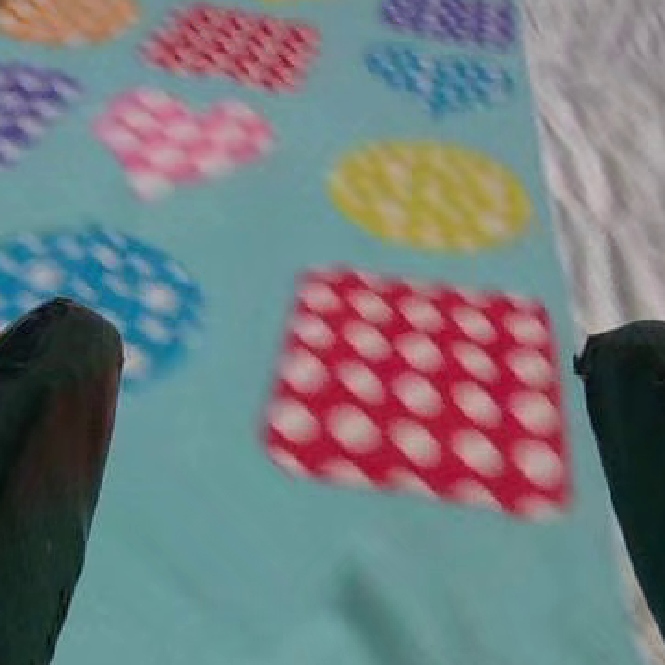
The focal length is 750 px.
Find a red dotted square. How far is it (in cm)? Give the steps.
Location: (418, 388)
Edges: (279, 362), (562, 415)
Apparent size = √((562 − 279)² + (415 − 362)²) = 288 px
Actual size ≈ 13.6 cm
Distance from the camera = focal length × actual size ÷ apparent size = 750 × 13.6 ÷ 288 = 35.4 cm
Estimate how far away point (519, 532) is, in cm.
30.3
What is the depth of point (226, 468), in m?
0.310
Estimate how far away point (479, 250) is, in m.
0.451
